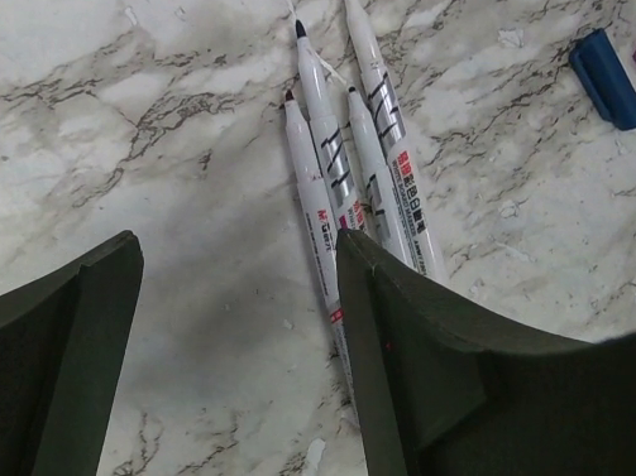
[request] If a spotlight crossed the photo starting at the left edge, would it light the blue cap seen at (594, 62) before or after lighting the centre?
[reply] After.
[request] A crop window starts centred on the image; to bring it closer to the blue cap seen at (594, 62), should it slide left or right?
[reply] Right.
